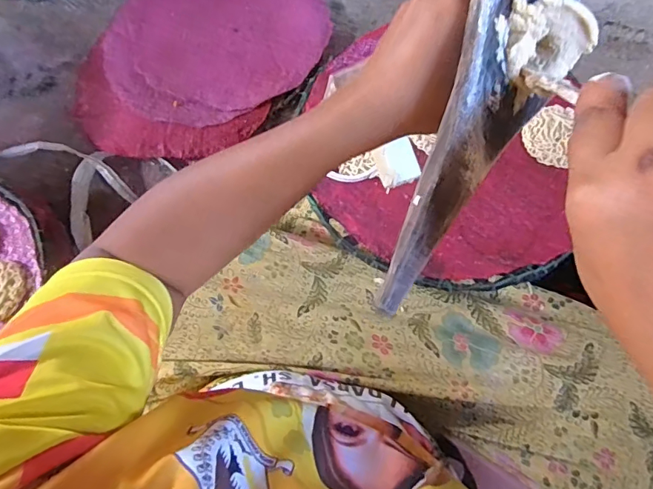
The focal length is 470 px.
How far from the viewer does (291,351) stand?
513mm

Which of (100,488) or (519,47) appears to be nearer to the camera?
(100,488)

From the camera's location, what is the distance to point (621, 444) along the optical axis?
0.46m

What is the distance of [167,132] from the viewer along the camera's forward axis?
0.77 m

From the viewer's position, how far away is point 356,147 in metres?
0.27

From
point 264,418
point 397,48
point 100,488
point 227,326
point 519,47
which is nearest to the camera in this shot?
point 100,488

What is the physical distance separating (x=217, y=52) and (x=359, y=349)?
607 mm

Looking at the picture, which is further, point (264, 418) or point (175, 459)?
point (264, 418)

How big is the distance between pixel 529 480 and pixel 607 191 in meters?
0.41

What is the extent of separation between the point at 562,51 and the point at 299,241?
379mm

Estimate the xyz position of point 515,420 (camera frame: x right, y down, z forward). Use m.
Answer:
(0.191, 0.177, 0.489)

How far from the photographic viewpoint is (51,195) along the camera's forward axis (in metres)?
0.80

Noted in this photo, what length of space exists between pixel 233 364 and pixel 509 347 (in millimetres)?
290

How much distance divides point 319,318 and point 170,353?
0.17 m

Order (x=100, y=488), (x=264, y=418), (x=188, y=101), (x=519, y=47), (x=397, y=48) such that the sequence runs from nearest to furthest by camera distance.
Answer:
(x=100, y=488)
(x=519, y=47)
(x=397, y=48)
(x=264, y=418)
(x=188, y=101)

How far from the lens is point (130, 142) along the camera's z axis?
761mm

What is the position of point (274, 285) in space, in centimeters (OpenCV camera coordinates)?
(-5.9, 4.6, 54.0)

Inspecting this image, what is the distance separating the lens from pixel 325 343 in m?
0.51

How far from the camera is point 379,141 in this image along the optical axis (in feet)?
0.88

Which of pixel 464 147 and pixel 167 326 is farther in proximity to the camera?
pixel 167 326

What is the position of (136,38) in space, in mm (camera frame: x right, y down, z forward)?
(-356, -387, 850)

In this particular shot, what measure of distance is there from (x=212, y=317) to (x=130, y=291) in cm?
24.2

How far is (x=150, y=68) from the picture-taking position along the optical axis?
824 mm
